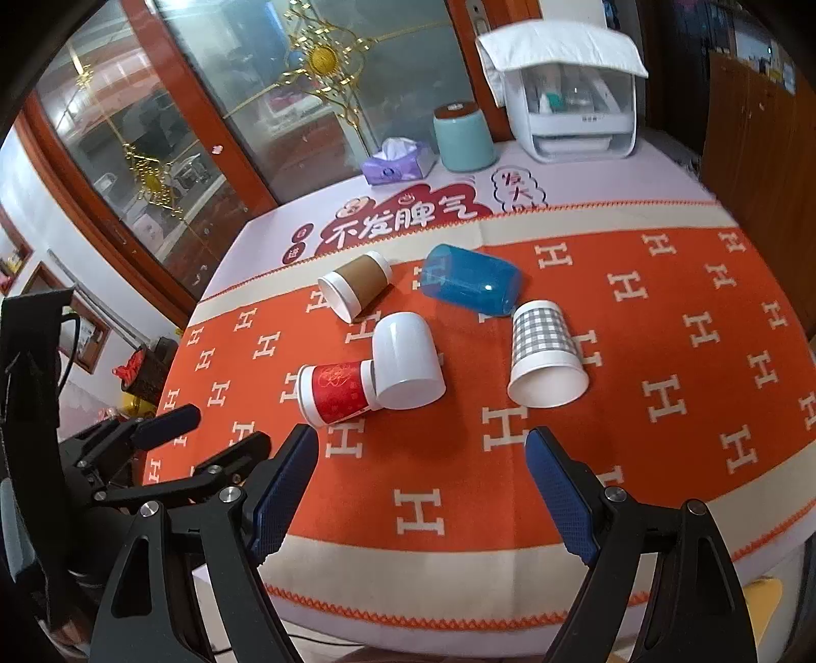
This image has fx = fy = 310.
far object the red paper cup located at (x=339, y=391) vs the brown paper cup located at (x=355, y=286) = The brown paper cup.
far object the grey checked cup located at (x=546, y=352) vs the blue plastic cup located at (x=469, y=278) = The blue plastic cup.
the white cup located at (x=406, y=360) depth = 302 mm.
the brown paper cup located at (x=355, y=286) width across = 64 mm.
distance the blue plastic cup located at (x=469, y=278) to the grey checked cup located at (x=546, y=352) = 132 mm.
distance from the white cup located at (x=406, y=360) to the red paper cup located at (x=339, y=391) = 74 mm.
